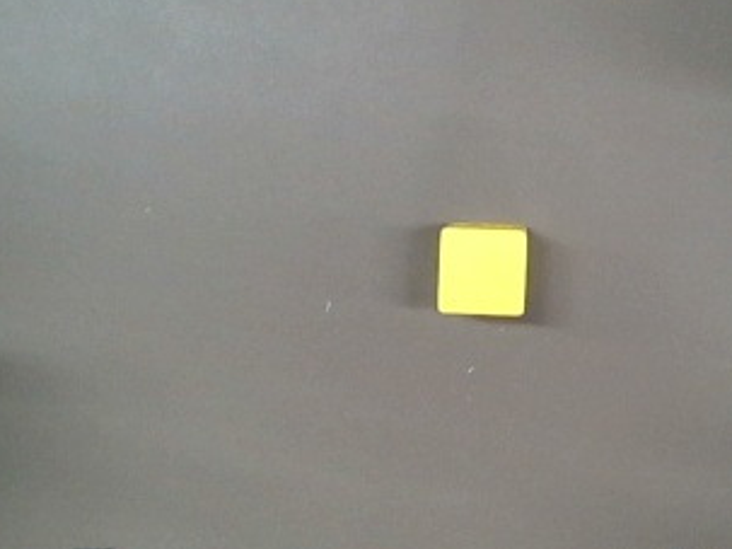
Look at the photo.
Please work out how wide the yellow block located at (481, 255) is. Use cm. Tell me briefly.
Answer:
Best guess: 4.9 cm.
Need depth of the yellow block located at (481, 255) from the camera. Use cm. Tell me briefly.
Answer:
The camera is 53.2 cm from the yellow block located at (481, 255).
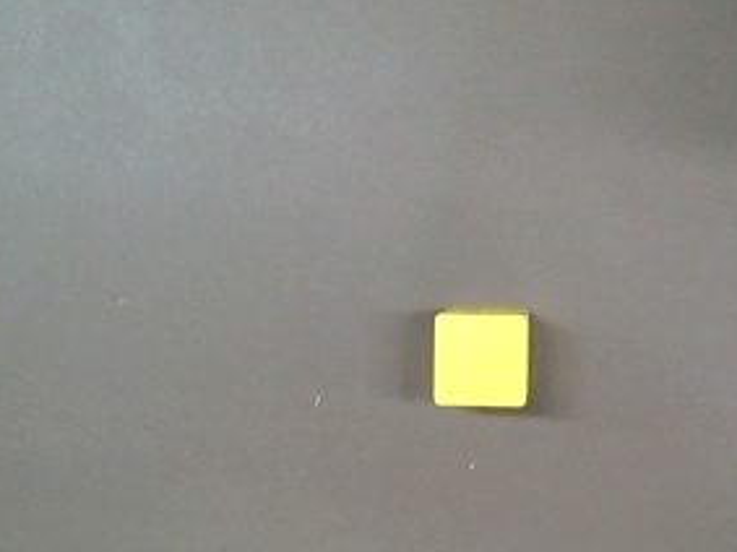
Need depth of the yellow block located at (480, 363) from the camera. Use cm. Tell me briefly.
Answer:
The camera is 53.4 cm from the yellow block located at (480, 363).
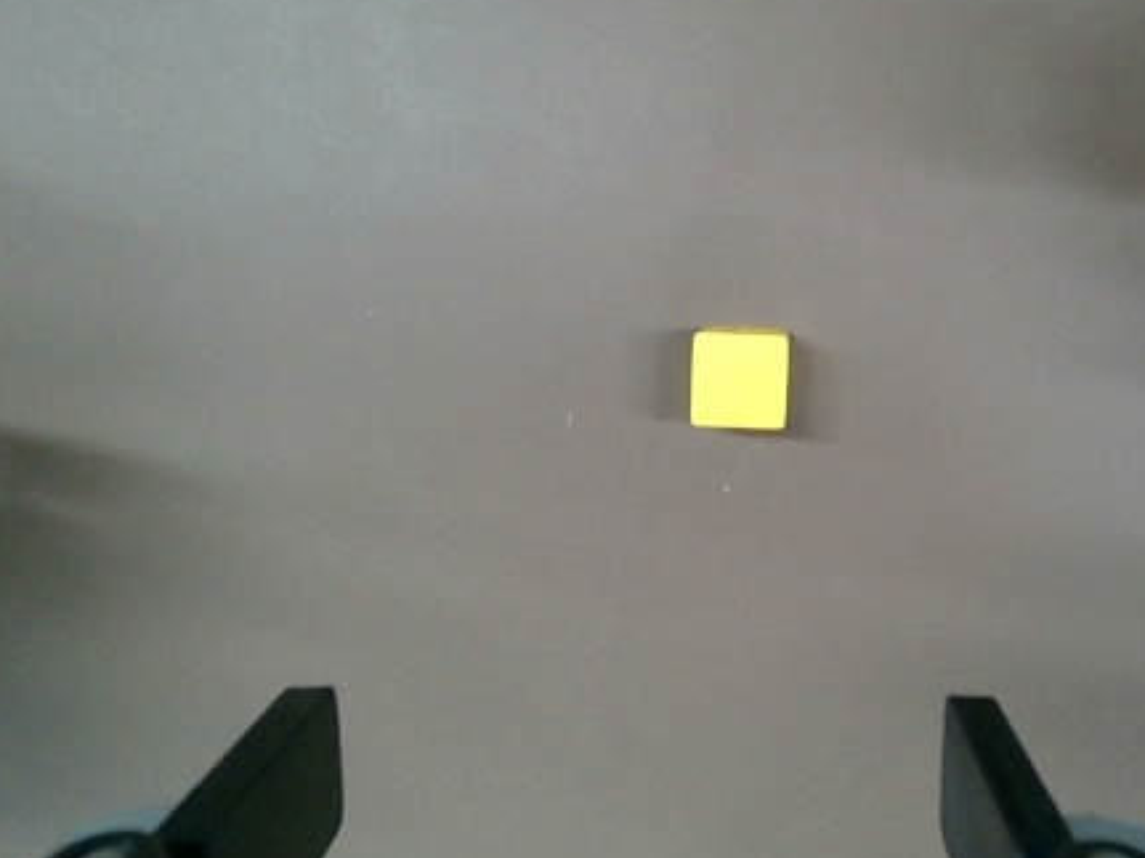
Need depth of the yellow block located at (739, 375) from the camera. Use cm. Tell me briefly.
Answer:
The camera is 53.2 cm from the yellow block located at (739, 375).
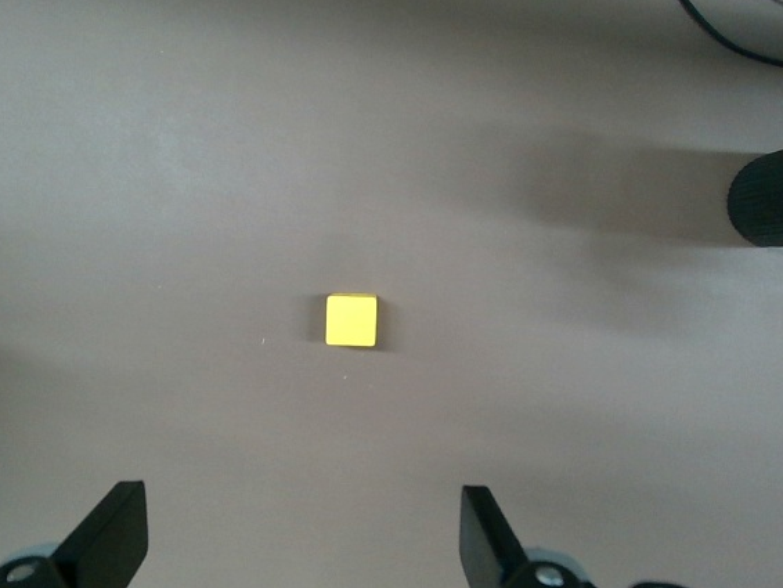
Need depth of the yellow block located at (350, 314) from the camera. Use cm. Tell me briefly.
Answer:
The camera is 53.2 cm from the yellow block located at (350, 314).
